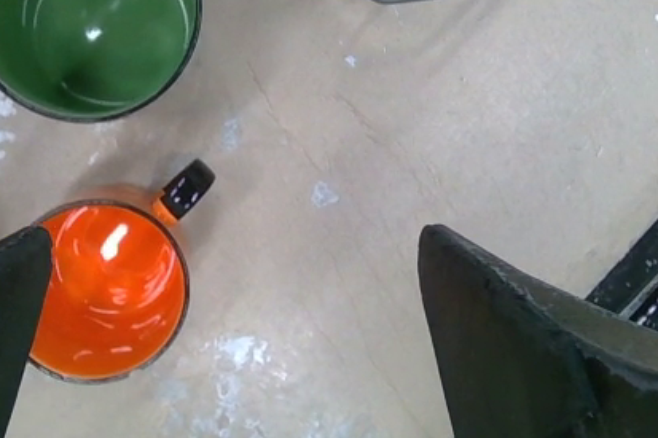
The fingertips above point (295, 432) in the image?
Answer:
yes
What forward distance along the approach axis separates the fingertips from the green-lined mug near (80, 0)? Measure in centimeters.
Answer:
approx. 22.0 cm
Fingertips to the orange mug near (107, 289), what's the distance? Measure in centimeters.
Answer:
approx. 25.2 cm
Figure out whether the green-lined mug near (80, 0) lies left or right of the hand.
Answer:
left
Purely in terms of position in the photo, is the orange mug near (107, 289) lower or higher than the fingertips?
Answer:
lower
